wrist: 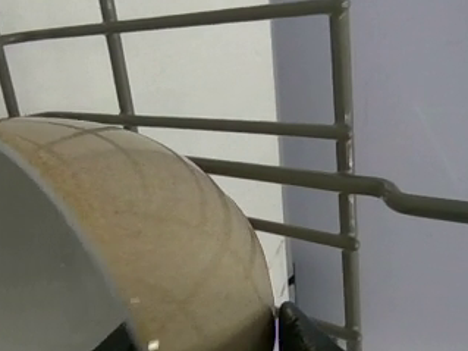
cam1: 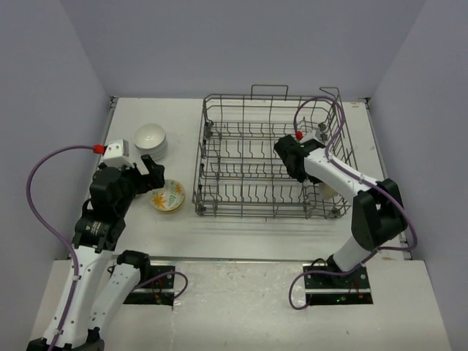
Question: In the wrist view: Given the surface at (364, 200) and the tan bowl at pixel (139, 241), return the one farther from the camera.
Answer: surface at (364, 200)

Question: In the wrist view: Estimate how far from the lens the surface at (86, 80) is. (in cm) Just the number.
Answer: 27.6

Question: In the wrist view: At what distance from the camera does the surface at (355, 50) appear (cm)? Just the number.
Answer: 40.3

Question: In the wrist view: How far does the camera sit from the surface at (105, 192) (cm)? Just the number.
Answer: 11.1

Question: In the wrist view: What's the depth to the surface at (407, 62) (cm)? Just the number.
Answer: 38.5

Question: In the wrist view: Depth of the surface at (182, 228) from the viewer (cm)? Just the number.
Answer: 11.6

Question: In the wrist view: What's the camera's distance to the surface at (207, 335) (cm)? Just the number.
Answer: 11.1

